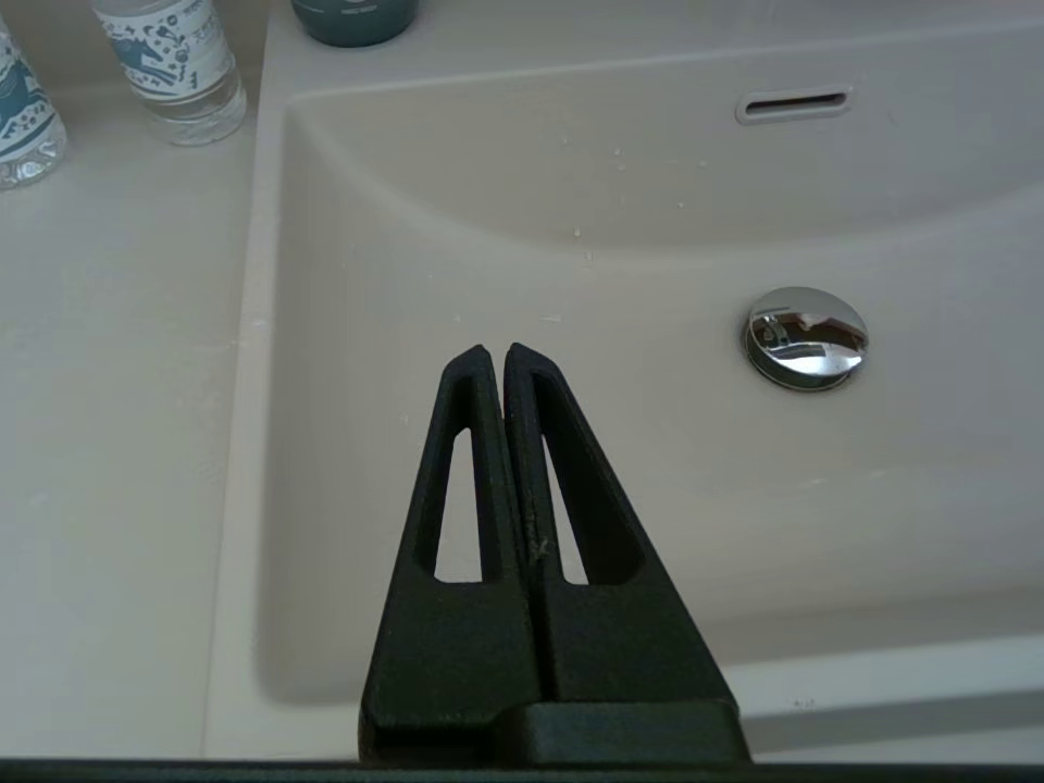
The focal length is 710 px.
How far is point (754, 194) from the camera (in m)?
0.437
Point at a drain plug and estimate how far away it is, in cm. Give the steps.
Position in the image: (804, 330)
Opposite edges: (750, 312), (859, 366)
Apparent size = √((859 − 750)² + (366 − 312)²) = 122 px
Physical size ≈ 6.7 cm
Distance from the camera = focal length × physical size ÷ apparent size = 710 × 6.7 ÷ 122 = 39.0 cm
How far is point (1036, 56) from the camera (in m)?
0.383
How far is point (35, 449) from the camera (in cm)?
34.5
